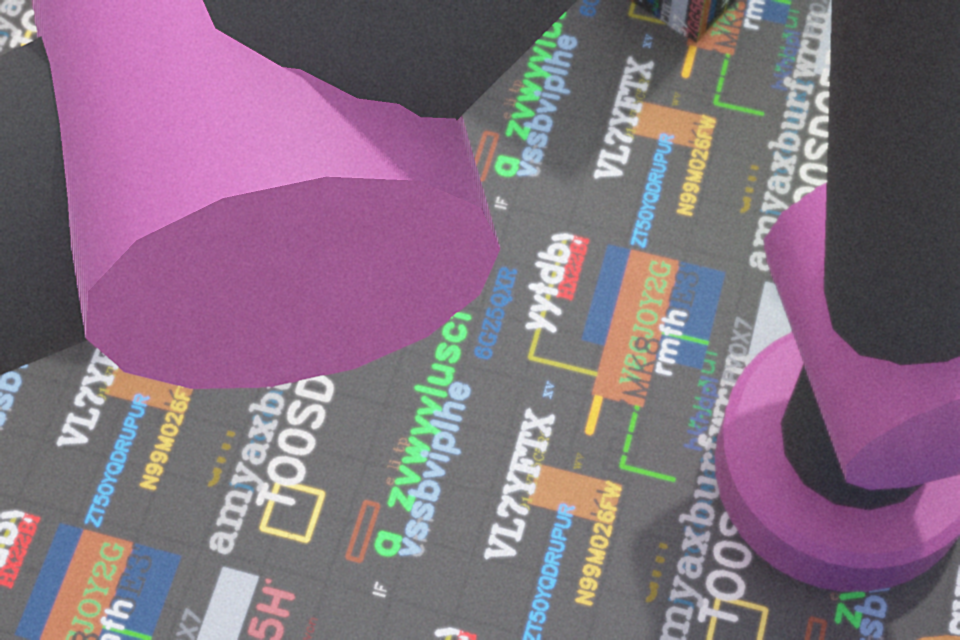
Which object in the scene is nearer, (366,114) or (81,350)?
(366,114)

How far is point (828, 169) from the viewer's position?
0.44 metres

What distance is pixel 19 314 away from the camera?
0.31 metres

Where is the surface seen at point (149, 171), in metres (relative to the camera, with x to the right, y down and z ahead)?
(-0.052, -0.023, 0.271)

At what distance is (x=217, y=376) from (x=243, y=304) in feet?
0.09

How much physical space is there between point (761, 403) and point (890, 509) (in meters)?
0.06

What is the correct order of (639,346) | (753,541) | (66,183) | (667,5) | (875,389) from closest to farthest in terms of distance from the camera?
(66,183), (875,389), (753,541), (639,346), (667,5)

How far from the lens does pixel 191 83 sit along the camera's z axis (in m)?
0.27

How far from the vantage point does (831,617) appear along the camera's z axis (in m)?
0.61

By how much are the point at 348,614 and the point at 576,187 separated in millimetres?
197

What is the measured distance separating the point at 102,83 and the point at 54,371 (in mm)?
395

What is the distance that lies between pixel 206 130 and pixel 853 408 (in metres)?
0.28

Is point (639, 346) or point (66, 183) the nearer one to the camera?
point (66, 183)

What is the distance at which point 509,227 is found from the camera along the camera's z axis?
2.248 ft

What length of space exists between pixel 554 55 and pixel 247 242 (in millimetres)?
461

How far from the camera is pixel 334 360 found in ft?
1.06

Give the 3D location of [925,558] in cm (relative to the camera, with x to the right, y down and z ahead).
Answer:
(15.4, 8.2, 59.4)

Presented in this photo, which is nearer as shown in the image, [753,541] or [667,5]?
[753,541]

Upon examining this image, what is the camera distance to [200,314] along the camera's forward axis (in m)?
0.29

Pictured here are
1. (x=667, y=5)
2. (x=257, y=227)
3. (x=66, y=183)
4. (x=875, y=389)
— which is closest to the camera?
(x=257, y=227)

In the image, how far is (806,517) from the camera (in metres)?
0.59

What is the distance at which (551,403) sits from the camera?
2.136 ft

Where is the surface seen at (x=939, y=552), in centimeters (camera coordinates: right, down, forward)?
(16.0, 8.1, 59.8)
